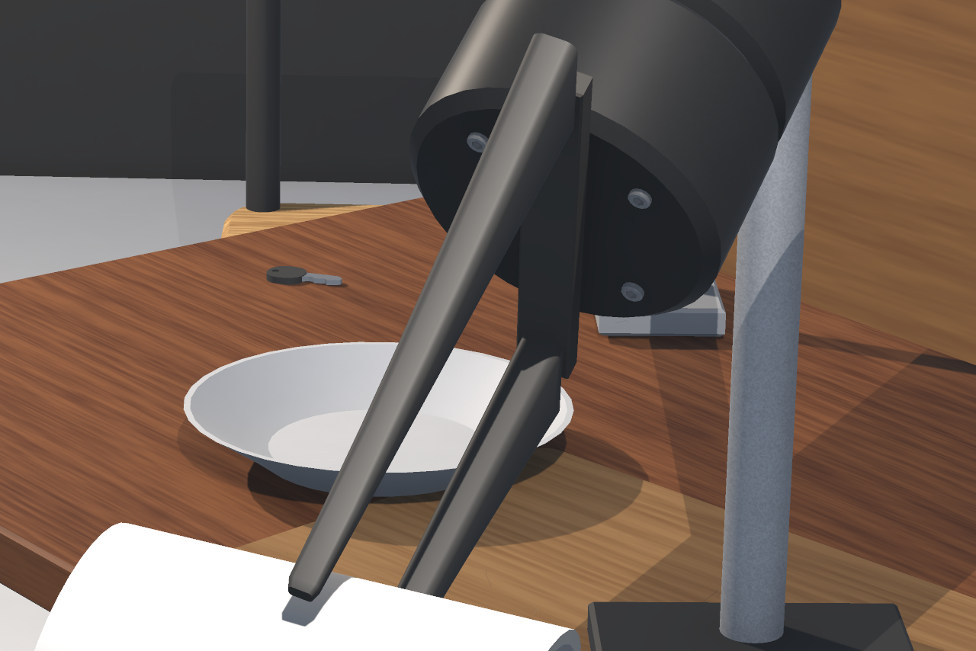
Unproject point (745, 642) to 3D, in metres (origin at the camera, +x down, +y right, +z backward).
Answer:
(0.125, 0.101, -1.437)

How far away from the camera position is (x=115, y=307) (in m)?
1.878

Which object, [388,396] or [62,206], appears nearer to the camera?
[388,396]

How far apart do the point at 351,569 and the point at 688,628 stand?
165 mm

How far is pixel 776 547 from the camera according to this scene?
4.680 feet

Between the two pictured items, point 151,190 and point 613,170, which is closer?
point 613,170

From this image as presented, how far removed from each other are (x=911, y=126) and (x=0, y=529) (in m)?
0.670

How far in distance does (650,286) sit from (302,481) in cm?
84.4

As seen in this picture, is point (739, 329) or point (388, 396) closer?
point (388, 396)

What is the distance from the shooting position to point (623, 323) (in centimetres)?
184.0

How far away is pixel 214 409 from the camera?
5.486 feet

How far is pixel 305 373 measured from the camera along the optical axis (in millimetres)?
1727

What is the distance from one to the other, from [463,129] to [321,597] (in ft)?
0.406

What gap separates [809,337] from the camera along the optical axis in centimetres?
185.7

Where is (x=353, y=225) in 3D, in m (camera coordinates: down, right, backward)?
(-0.056, -0.075, -2.027)

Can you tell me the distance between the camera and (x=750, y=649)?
143.1cm

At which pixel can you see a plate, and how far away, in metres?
[329, 404], 1.717 metres

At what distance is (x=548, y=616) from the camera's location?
4.909 ft
